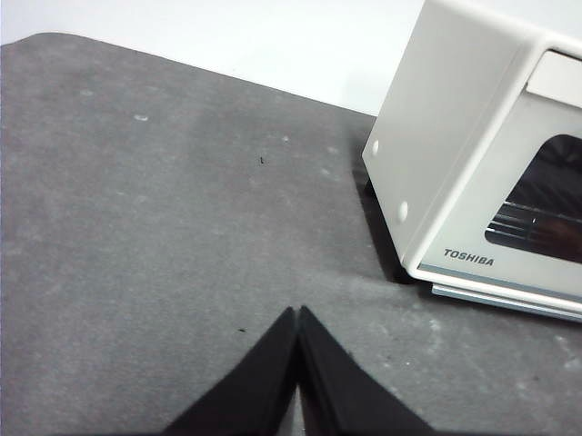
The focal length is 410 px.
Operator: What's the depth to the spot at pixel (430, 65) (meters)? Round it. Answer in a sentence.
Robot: The distance between the lens and the spot at pixel (430, 65) is 0.35 meters.
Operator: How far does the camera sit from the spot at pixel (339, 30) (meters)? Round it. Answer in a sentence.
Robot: The spot at pixel (339, 30) lies at roughly 0.66 meters from the camera.
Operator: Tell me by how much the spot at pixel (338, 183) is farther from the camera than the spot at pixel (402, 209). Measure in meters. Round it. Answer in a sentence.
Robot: From the camera, the spot at pixel (338, 183) is more distant than the spot at pixel (402, 209) by 0.13 meters.
